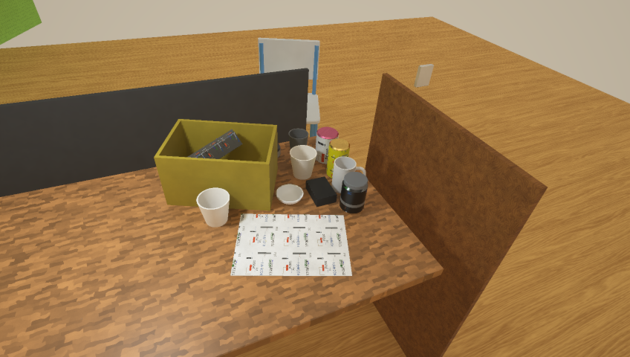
- how far away is the jar at <354, 192> from the can at <324, 142>
- 25.1 centimeters.
- depth of the can at <324, 142>
- 116.8 centimeters.
- How far back from the lens is the jar at <354, 192>?
- 98.8 centimeters.
- farther from camera: pixel <284, 174> than pixel <281, 101>?
- No.
- What's the range from the camera to pixel <456, 175>?
- 109.5 centimeters.
- I want to know how far pixel <322, 164> is from the camera.
- 122.5 centimeters.
- Need depth of the cup at <302, 166> from the camera.
- 110.9 centimeters.
